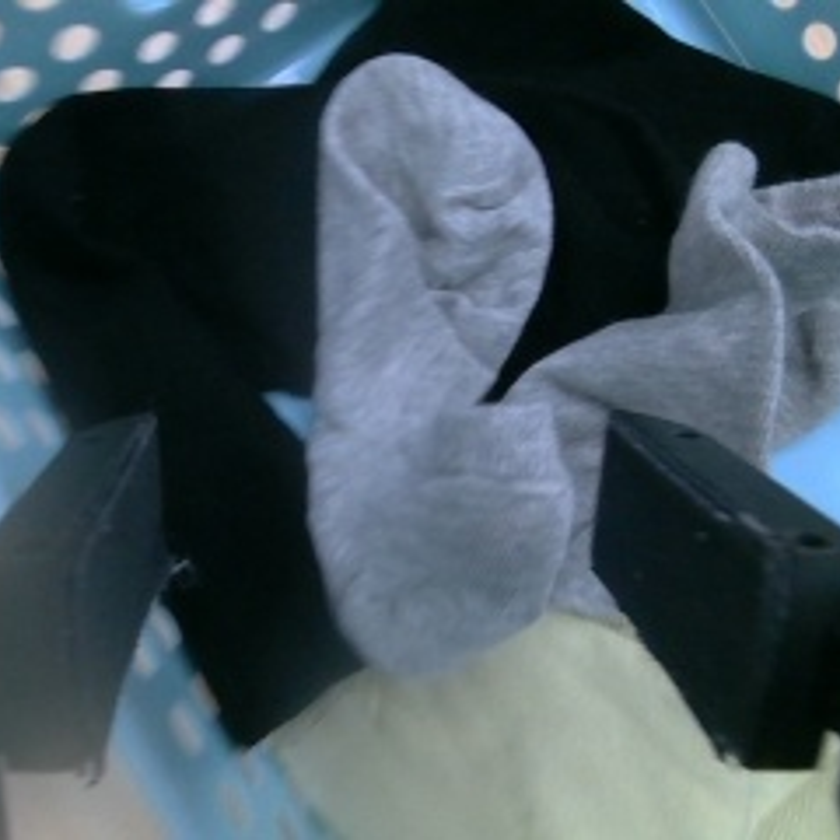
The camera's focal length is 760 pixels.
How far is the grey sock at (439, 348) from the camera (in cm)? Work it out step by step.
True size: about 13.3 cm
Endpoints: (439, 68), (439, 666)
Apparent size = 666 - 68 = 598 px
Distance = focal length * true size / apparent size = 760 * 13.3 / 598 = 16.9 cm
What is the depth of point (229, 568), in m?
0.169
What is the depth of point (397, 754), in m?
0.190
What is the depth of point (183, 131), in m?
0.188
